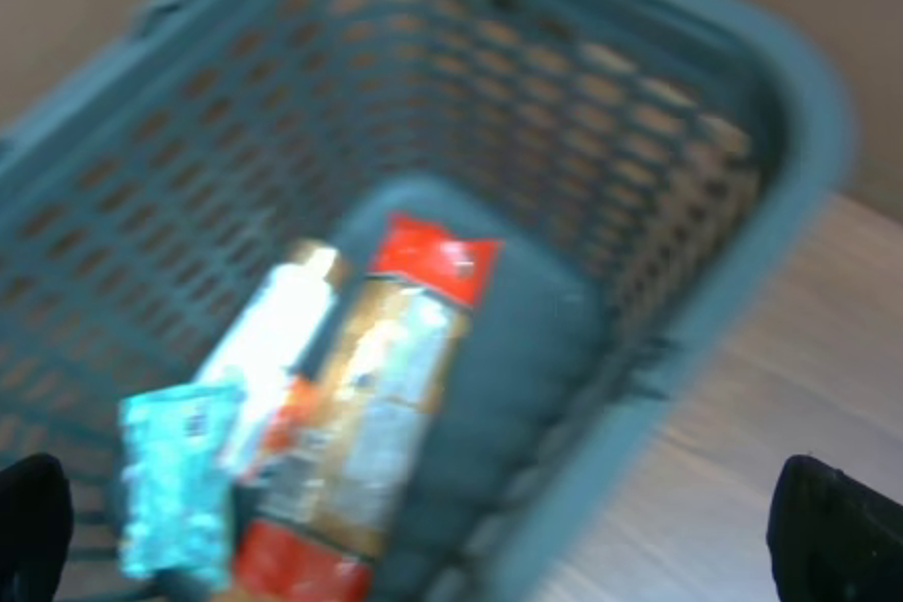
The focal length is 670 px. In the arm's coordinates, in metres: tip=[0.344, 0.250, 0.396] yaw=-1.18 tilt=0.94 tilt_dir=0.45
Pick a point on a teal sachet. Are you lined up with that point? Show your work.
Teal sachet: pixel (173, 474)
Going straight down, the gripper lands at: (449, 579)
Gap right in the image ~ -0.177 m
Gap up in the image ~ 0.059 m
Image right, in the arm's axes = (cos(yaw), sin(yaw)) = (cos(-1.18), sin(-1.18)) = (0.381, -0.925)
Image up, in the arm's axes = (-sin(yaw), cos(yaw)) = (0.925, 0.381)
Move = gap right * image right + gap up * image up = -0.177 * (0.381, -0.925) + 0.059 * (0.925, 0.381) = (-0.013, 0.186) m
Target = tip + move = (0.344, 0.250) + (-0.013, 0.186) = (0.331, 0.436) m
Length of the move = sqrt((-0.013)**2 + 0.186**2) = 0.186 m
Lined up (within 0.02 m)? 0.186 >= 0.02, so no
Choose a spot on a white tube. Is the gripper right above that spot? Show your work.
White tube: pixel (269, 324)
Going straight down, the gripper lands at: (449, 579)
Gap right in the image ~ -0.128 m
Gap up in the image ~ 0.166 m
Image right, in the arm's axes = (cos(yaw), sin(yaw)) = (cos(-1.18), sin(-1.18)) = (0.381, -0.925)
Image up, in the arm's axes = (-sin(yaw), cos(yaw)) = (0.925, 0.381)
Move = gap right * image right + gap up * image up = -0.128 * (0.381, -0.925) + 0.166 * (0.925, 0.381) = (0.105, 0.182) m
Target = tip + move = (0.344, 0.250) + (0.105, 0.182) = (0.449, 0.432) m
Length of the move = sqrt(0.105**2 + 0.182**2) = 0.210 m
Lined up (within 0.02 m)? 0.210 >= 0.02, so no
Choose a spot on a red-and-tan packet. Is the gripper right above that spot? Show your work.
Red-and-tan packet: pixel (377, 371)
Going straight down, the gripper lands at: (449, 579)
Gap right in the image ~ -0.049 m
Gap up in the image ~ 0.135 m
Image right, in the arm's axes = (cos(yaw), sin(yaw)) = (cos(-1.18), sin(-1.18)) = (0.381, -0.925)
Image up, in the arm's axes = (-sin(yaw), cos(yaw)) = (0.925, 0.381)
Move = gap right * image right + gap up * image up = -0.049 * (0.381, -0.925) + 0.135 * (0.925, 0.381) = (0.106, 0.097) m
Target = tip + move = (0.344, 0.250) + (0.106, 0.097) = (0.450, 0.347) m
Length of the move = sqrt(0.106**2 + 0.097**2) = 0.144 m
Lined up (within 0.02 m)? 0.144 >= 0.02, so no
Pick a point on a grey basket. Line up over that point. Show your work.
Grey basket: pixel (633, 33)
Going straight down, the gripper lands at: (449, 579)
Gap right in the image ~ 0.095 m
Gap up in the image ~ 0.228 m
Image right, in the arm's axes = (cos(yaw), sin(yaw)) = (cos(-1.18), sin(-1.18)) = (0.381, -0.925)
Image up, in the arm's axes = (-sin(yaw), cos(yaw)) = (0.925, 0.381)
Move = gap right * image right + gap up * image up = 0.095 * (0.381, -0.925) + 0.228 * (0.925, 0.381) = (0.247, -0.001) m
Target = tip + move = (0.344, 0.250) + (0.247, -0.001) = (0.591, 0.249) m
Length of the move = sqrt(0.247**2 + (-0.001)**2) = 0.247 m
Lined up before the move (within 0.02 m)? 0.247 >= 0.02, so no
